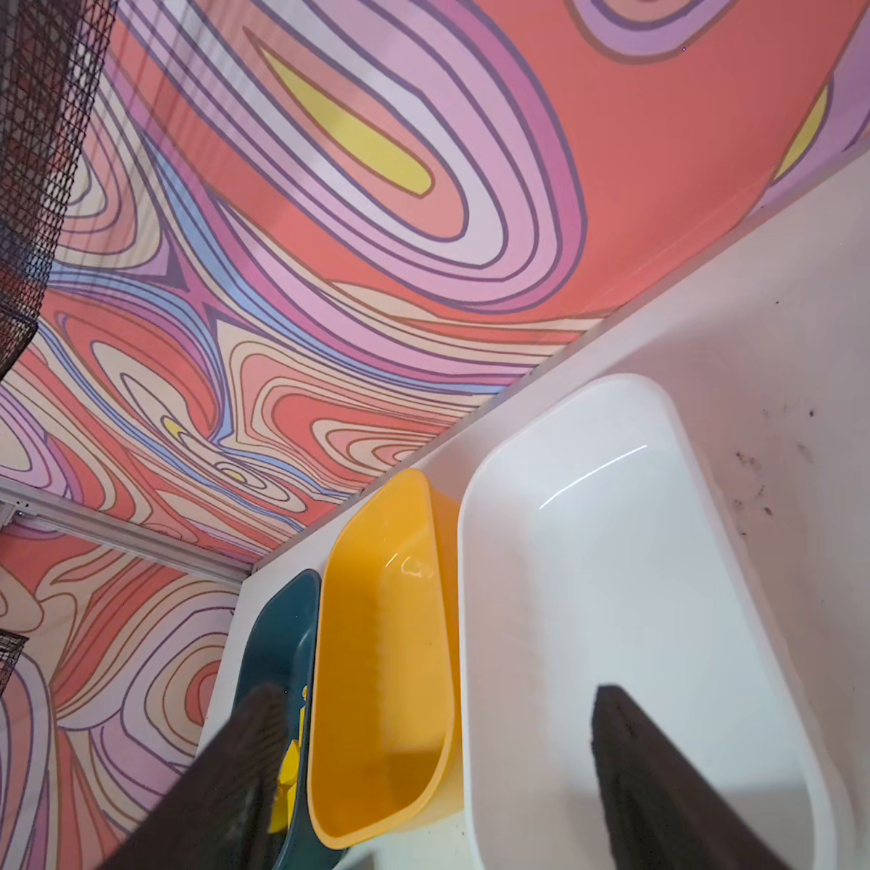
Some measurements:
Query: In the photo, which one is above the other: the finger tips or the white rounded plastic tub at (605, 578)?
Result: the white rounded plastic tub at (605, 578)
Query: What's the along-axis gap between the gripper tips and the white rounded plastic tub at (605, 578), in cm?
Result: approximately 17.6 centimeters
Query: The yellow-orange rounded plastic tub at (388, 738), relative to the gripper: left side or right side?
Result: left
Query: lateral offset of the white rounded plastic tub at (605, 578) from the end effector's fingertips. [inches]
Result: right by 4.5 inches
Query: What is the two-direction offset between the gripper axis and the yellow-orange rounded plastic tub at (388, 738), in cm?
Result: left by 3.1 centimeters / down by 30.3 centimeters
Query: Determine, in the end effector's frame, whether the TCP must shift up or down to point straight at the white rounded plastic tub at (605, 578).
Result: down
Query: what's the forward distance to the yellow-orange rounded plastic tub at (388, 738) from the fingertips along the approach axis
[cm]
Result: approximately 19.2 centimeters
